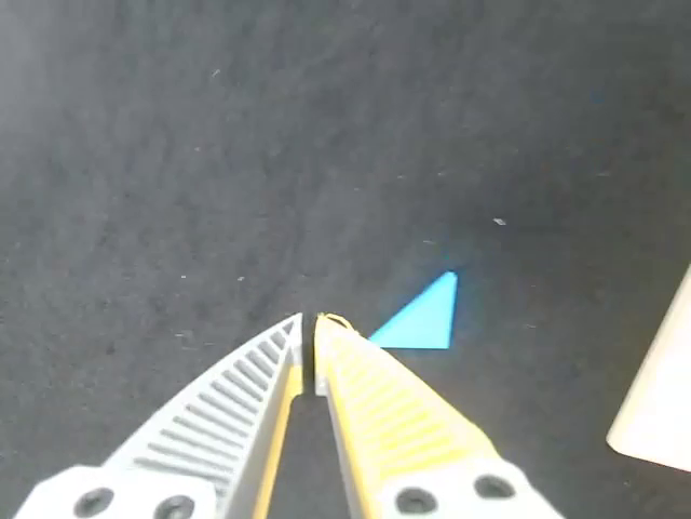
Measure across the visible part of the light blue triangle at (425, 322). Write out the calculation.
Actual size ≈ 2.6 cm
Edges: (409, 303), (447, 348)
Apparent size = sqrt((447 - 409)^2 + (348 - 303)^2) = 59 px
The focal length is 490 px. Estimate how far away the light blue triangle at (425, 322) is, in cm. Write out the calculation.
Distance = focal length * actual size / apparent size = 490 * 2.6 / 59 = 21.6 cm
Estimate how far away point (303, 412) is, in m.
0.23
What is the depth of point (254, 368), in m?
0.11
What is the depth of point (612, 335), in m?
0.22
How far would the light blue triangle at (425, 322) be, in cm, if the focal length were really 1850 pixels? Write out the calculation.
Distance = focal length * actual size / apparent size = 1850 * 2.6 / 59 = 81.5 cm
